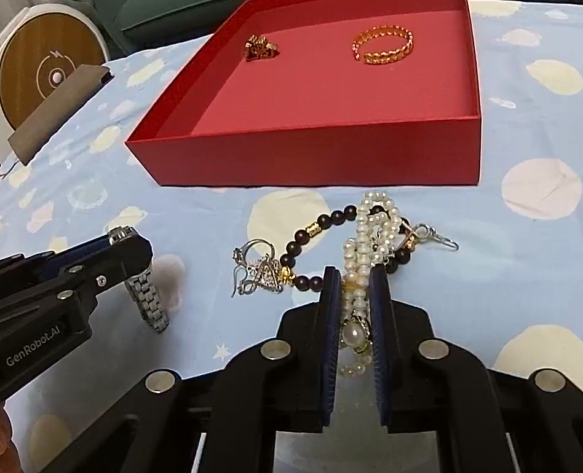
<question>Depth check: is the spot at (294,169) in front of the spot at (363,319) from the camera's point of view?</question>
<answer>No</answer>
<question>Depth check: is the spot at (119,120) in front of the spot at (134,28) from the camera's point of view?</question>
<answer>Yes</answer>
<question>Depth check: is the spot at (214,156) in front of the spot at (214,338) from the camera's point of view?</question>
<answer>No</answer>
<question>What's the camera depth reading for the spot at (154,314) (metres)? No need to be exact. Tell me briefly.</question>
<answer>0.21 m.</answer>
